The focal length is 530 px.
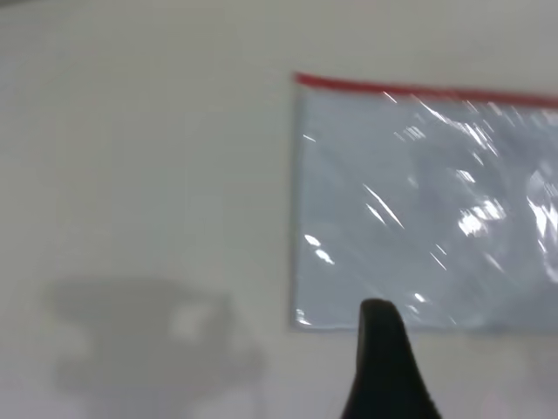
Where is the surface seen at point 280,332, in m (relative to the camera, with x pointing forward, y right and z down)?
(0.458, -0.004, 0.100)

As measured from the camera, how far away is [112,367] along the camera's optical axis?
0.423m

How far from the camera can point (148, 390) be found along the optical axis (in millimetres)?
426

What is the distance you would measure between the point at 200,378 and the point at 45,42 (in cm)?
31.2

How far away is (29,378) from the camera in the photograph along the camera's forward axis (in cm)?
40.9

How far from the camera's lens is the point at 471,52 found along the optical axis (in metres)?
0.554

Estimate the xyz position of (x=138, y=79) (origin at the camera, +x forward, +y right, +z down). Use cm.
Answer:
(47.2, -12.9, -12.0)

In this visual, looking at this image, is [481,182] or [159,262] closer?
[159,262]

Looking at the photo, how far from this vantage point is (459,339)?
0.492 meters

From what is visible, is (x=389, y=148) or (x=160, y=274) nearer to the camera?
(x=160, y=274)

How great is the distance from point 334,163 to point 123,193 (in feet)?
0.625

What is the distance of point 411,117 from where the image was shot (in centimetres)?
52.5

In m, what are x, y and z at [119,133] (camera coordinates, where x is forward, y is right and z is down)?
(0.460, -0.141, -0.071)

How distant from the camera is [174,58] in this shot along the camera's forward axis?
484 mm

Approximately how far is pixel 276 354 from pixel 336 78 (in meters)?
0.262

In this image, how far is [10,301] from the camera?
41.6 centimetres

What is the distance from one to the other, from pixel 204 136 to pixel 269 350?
0.641ft

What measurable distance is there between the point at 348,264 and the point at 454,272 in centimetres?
10.4

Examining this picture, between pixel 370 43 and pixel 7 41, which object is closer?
pixel 7 41

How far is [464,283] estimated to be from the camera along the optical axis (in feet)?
1.651

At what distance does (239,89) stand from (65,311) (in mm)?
241
